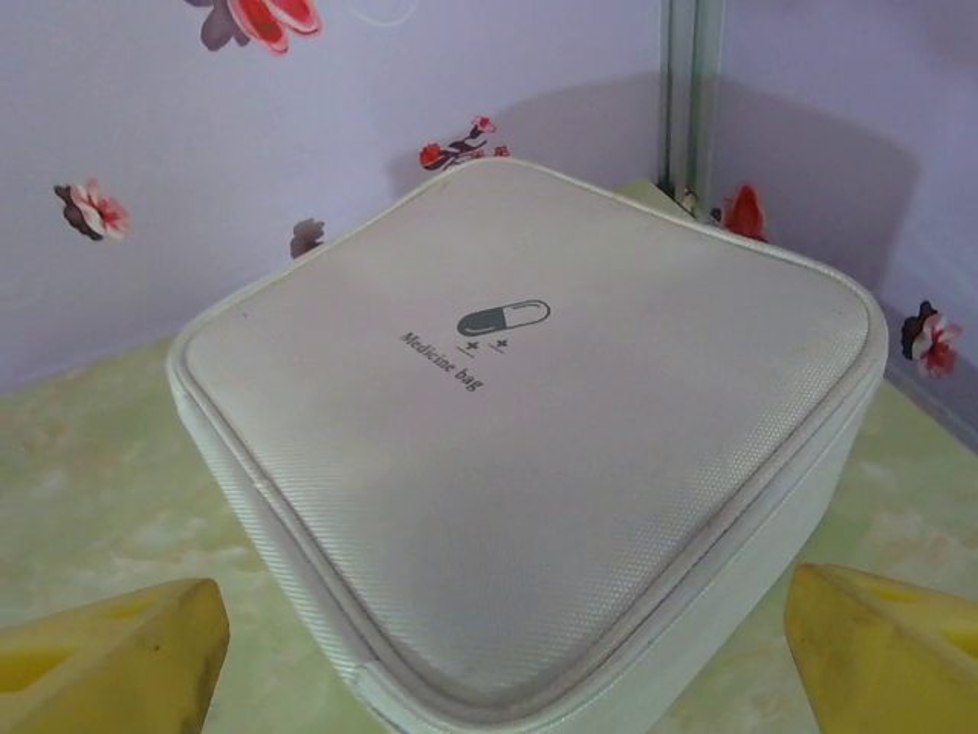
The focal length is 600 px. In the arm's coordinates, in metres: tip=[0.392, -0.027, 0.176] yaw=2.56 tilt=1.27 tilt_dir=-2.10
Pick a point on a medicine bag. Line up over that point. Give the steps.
Medicine bag: pixel (520, 428)
Spot straight below the gripper: below the picture
Offset right in the picture ≈ -0.005 m
Offset up in the picture ≈ 0.096 m
Picture right, in the arm's axes = (cos(yaw), sin(yaw)) = (cos(2.56), sin(2.56)) = (-0.836, 0.549)
Picture up, in the arm's axes = (-sin(yaw), cos(yaw)) = (-0.549, -0.836)
Move = offset right · picture right + offset up · picture up = -0.005 · (-0.836, 0.549) + 0.096 · (-0.549, -0.836) = (-0.049, -0.083) m
Target = tip + move = (0.392, -0.027) + (-0.049, -0.083) = (0.343, -0.110) m
Distance to move = √((-0.049)² + (-0.083)²) = 0.096 m
Lined up to begin with (within 0.02 m)? 0.096 ≥ 0.02, so no
